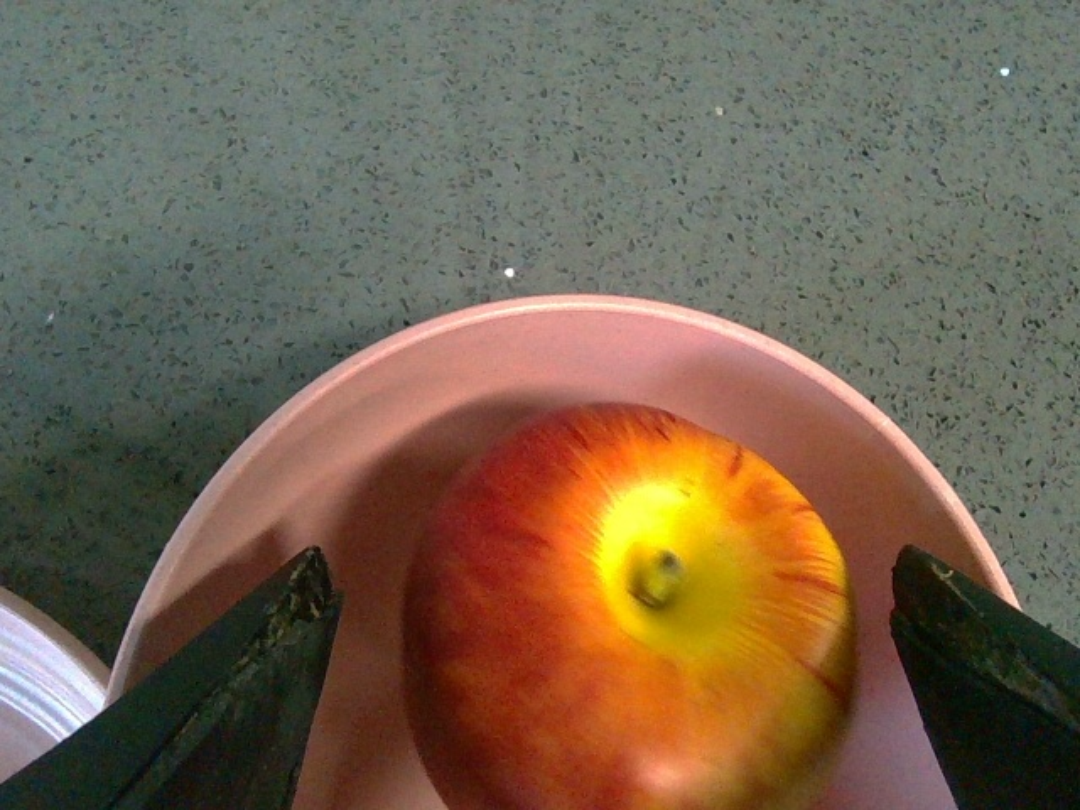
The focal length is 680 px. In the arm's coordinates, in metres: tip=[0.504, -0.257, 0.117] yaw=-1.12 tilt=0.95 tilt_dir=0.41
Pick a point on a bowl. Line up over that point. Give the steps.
Bowl: at (424, 397)
Spot straight below the gripper: (598, 556)
Error right in the picture: about -0.029 m
Error up in the picture: about 0.029 m
Picture right, in the arm's axes = (cos(yaw), sin(yaw)) = (cos(-1.12), sin(-1.12)) = (0.436, -0.900)
Picture up, in the arm's axes = (-sin(yaw), cos(yaw)) = (0.900, 0.436)
Move = error right * picture right + error up * picture up = -0.029 * (0.436, -0.900) + 0.029 * (0.900, 0.436) = (0.013, 0.039) m
New position = tip + move = (0.504, -0.257) + (0.013, 0.039) = (0.517, -0.218) m
Distance to move = sqrt(0.013^2 + 0.039^2) = 0.041 m
Lined up before moving (within 0.02 m)? 0.041 >= 0.02, so no
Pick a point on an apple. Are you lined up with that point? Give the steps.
Apple: at (633, 610)
Spot straight below the gripper: (598, 556)
Error right in the picture: about 0.002 m
Error up in the picture: about -0.009 m
Picture right, in the arm's axes = (cos(yaw), sin(yaw)) = (cos(-1.12), sin(-1.12)) = (0.436, -0.900)
Picture up, in the arm's axes = (-sin(yaw), cos(yaw)) = (0.900, 0.436)
Move = error right * picture right + error up * picture up = 0.002 * (0.436, -0.900) + (-0.009) * (0.900, 0.436) = (-0.007, -0.006) m
New position = tip + move = (0.504, -0.257) + (-0.007, -0.006) = (0.497, -0.263) m
Distance to move = sqrt((-0.007)^2 + (-0.006)^2) = 0.009 m
Lined up (within 0.02 m)? 0.009 < 0.02, so yes
